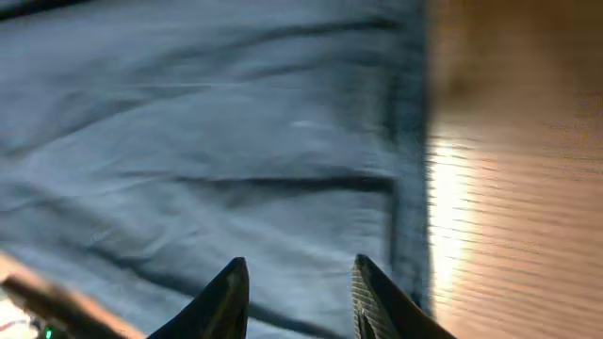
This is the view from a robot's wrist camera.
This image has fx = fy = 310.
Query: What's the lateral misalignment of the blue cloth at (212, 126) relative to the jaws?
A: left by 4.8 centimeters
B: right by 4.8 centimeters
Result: A
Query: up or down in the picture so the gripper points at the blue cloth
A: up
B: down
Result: A
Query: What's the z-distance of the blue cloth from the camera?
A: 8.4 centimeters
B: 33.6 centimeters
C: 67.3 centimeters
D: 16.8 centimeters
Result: D
